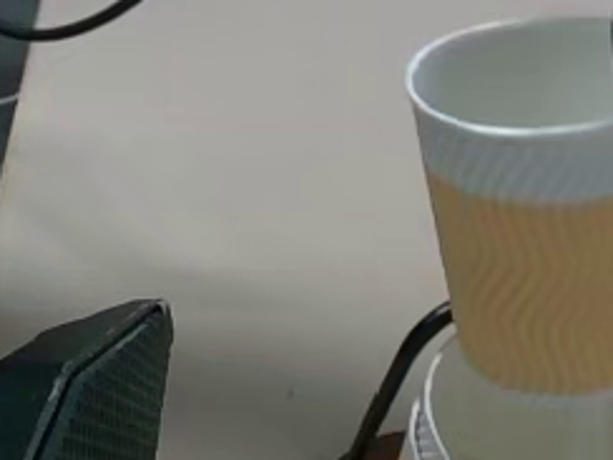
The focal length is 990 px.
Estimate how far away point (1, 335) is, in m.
0.387
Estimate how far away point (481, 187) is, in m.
0.226
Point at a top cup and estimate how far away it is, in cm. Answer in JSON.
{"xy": [541, 169], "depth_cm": 21.9}
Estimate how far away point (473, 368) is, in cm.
27.1
